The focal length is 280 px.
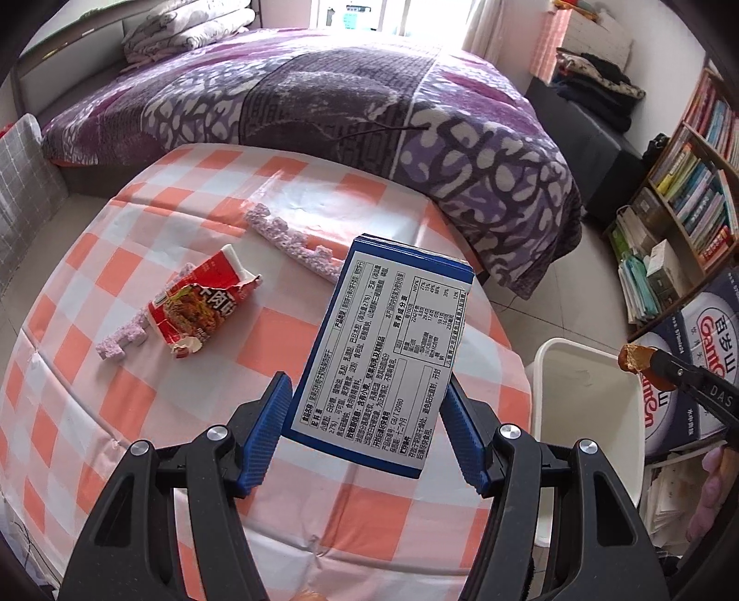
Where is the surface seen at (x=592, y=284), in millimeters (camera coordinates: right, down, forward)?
(763, -74, 724)

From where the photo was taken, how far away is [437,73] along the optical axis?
1.570ft

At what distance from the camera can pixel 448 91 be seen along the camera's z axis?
400 millimetres

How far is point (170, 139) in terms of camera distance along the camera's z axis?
0.41m

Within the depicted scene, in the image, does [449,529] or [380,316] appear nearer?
[380,316]

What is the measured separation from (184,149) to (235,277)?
1.210ft

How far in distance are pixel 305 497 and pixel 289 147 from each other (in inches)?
17.60

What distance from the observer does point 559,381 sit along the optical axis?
13.05 inches

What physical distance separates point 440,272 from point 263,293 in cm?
18.2

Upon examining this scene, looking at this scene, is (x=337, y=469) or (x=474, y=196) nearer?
(x=337, y=469)

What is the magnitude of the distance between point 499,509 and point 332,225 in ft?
0.94

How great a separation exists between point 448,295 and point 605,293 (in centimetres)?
99.0

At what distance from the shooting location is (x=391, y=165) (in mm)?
374

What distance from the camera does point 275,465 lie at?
0.18 metres

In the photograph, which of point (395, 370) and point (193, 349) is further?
point (193, 349)

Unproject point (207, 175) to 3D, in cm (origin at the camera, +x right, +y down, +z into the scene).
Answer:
(-22.2, -18.5, 32.8)

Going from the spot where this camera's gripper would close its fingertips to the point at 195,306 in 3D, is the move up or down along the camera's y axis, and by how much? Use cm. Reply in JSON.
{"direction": "up", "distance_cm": 3.5}

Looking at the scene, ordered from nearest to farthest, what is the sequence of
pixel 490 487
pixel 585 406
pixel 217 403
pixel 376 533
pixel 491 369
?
pixel 490 487 < pixel 376 533 < pixel 217 403 < pixel 491 369 < pixel 585 406

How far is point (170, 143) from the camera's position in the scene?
413mm

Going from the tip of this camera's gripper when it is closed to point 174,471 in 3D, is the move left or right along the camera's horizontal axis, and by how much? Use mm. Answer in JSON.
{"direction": "left", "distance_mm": 56}

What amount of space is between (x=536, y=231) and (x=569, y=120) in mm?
1261

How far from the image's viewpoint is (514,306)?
62.5 cm

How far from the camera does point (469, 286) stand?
119mm

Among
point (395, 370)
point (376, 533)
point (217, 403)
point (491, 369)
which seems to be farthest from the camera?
point (491, 369)

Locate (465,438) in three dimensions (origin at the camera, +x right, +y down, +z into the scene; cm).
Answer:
(3.4, 4.4, 8.3)

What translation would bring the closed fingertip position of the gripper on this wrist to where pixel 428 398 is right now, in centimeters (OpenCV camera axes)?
(2.5, 0.1, -2.6)

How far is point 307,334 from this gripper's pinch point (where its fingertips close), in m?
0.12
